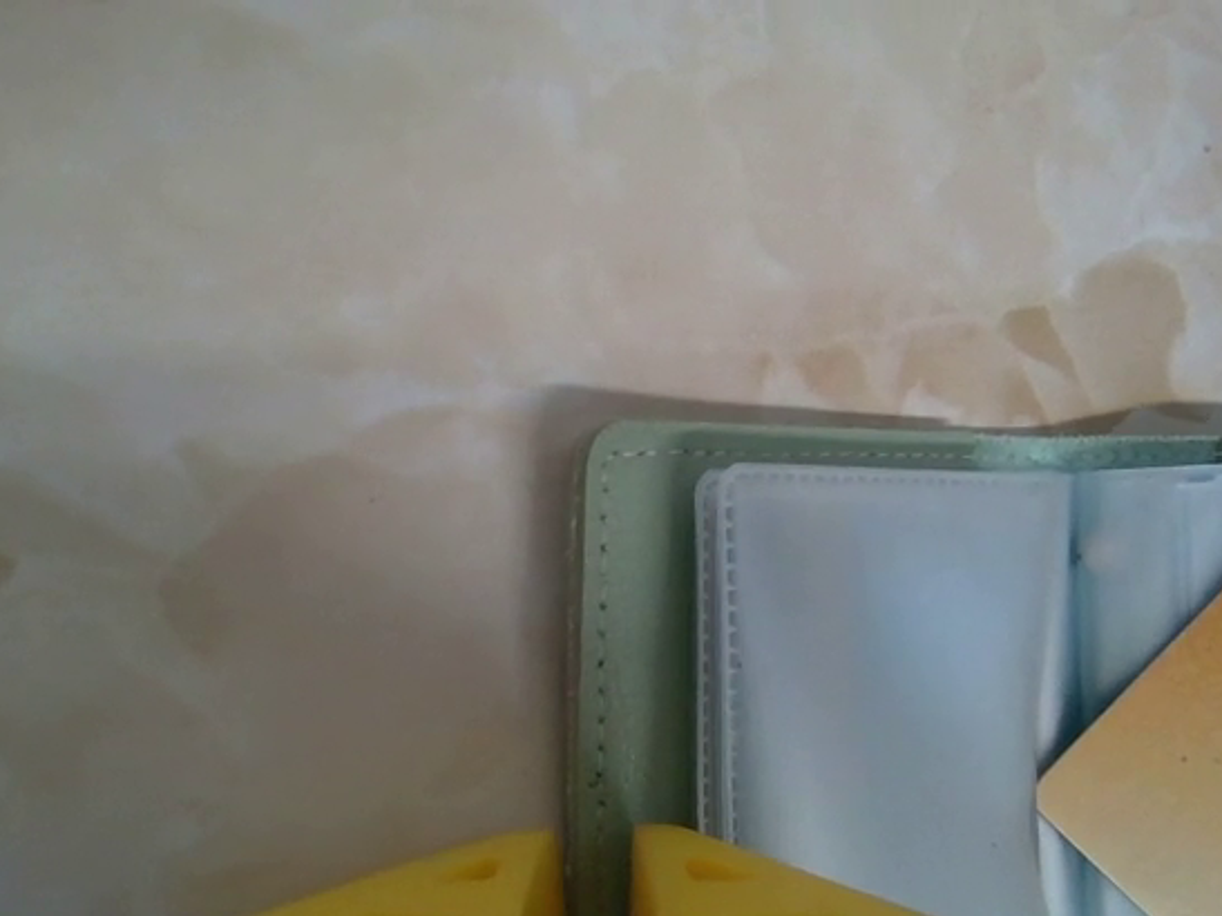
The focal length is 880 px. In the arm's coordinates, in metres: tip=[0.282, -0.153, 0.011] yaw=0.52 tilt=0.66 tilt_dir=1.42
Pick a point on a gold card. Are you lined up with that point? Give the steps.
Gold card: pixel (1182, 794)
Where the gripper would land if lowered straight down: (591, 864)
Gap right in the picture: about 0.075 m
Gap up in the picture: about 0.003 m
Picture right, in the arm's axes = (cos(yaw), sin(yaw)) = (cos(0.52), sin(0.52)) = (0.868, 0.497)
Picture up, in the arm's axes = (-sin(yaw), cos(yaw)) = (-0.497, 0.868)
Move = gap right * picture right + gap up * picture up = 0.075 * (0.868, 0.497) + 0.003 * (-0.497, 0.868) = (0.064, 0.040) m
Goal = tip + move = (0.282, -0.153) + (0.064, 0.040) = (0.346, -0.113) m
Length of the move = sqrt(0.064^2 + 0.040^2) = 0.075 m
Lined up (within 0.02 m)? 0.075 >= 0.02, so no
